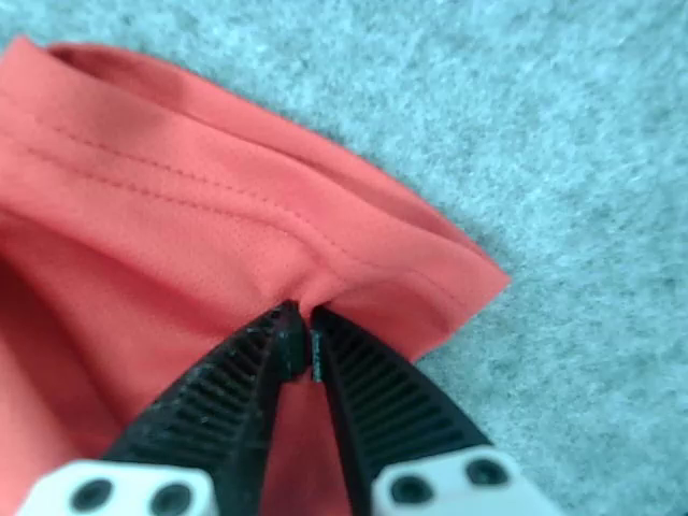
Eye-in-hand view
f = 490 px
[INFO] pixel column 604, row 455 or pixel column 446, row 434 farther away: pixel column 604, row 455
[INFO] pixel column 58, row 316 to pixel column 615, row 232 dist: 5.1 in
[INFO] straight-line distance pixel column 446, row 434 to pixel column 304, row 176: 2.2 in
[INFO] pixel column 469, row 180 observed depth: 4.1 in
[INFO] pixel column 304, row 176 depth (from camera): 4.0 in
